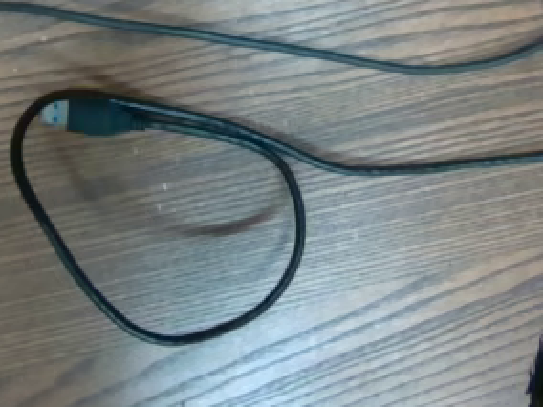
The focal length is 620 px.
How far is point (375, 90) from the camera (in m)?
0.29
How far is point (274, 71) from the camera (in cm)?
29.0
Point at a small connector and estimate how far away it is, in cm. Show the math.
Pixel: (86, 115)
Endpoints: (41, 116), (134, 116)
Apparent size = 134 - 41 = 93 px
True size ≈ 4.3 cm
Distance = focal length × true size / apparent size = 620 × 4.3 / 93 = 28.7 cm
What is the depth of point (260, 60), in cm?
28.8
